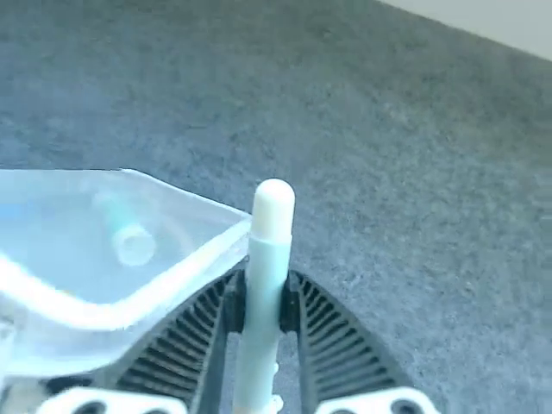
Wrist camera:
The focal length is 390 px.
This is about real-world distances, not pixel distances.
[request] Measure the spot at (210, 213) to the spot at (265, 207), straight line. No need to be exact. Don't use digits.
[reply] seven inches
[request] Give the depth of the white pen at (266, 250) relative to the camera. No need to be exact. Don't use digits.
[reply] five inches
[request] Depth estimate for the spot at (210, 213), please. No need to be exact. Don't use digits.
[reply] twelve inches
[request] Which is the more distant of the spot at (265, 207) and the spot at (275, 47)?
[reply] the spot at (275, 47)
[request] At what distance from the camera does the spot at (316, 374) appear? No need to be exact. Don't use digits.
[reply] three inches
[request] Let me check the distance from the white pen at (266, 250) to the spot at (275, 47). No need to be exact. Don't use digits.
[reply] eleven inches
